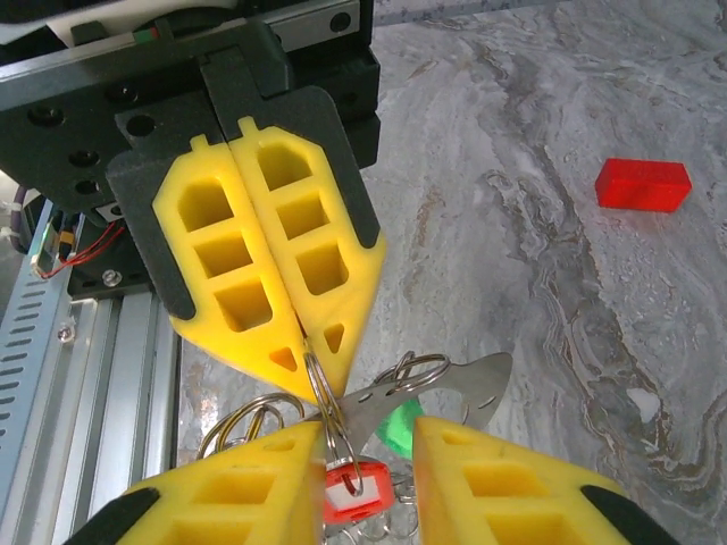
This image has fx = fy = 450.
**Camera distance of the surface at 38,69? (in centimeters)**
9.6 cm

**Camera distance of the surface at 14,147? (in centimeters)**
10.0 cm

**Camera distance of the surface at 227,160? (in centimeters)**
9.6 cm

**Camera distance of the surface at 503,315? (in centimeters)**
31.7 cm

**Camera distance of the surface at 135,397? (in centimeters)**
29.3 cm

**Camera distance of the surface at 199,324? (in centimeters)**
9.4 cm

